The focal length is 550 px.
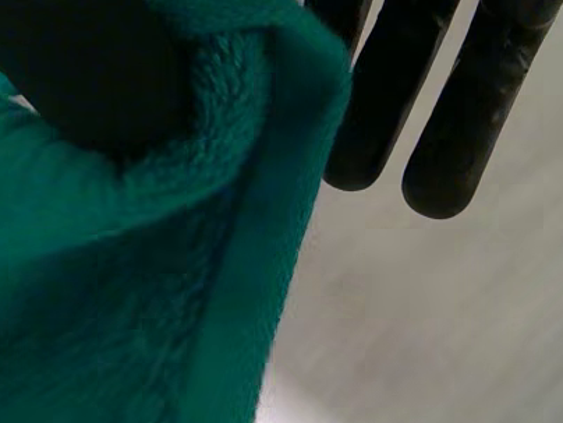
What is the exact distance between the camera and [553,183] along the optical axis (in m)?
0.541

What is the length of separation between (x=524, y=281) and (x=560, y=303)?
0.134ft

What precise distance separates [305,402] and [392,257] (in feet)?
0.626

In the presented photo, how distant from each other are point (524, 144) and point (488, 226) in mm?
88

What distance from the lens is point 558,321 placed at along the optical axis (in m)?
0.555

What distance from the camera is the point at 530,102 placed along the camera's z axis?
53.7 centimetres

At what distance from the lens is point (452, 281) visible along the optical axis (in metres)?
0.571

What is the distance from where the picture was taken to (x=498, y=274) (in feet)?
1.841

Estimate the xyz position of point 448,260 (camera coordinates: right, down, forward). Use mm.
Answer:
(171, 50, 569)

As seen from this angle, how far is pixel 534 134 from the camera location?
1.771 feet

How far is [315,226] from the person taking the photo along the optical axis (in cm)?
59.4

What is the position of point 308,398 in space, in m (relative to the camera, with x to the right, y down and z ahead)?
(0.030, 0.208, 0.615)

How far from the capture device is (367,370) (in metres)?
0.598

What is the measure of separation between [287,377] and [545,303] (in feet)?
0.923

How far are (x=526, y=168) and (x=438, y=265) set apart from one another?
5.11 inches

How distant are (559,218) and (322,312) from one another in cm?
25.8

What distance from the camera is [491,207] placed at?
0.555 metres

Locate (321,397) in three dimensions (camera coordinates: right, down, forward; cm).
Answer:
(4.4, 20.5, 61.2)
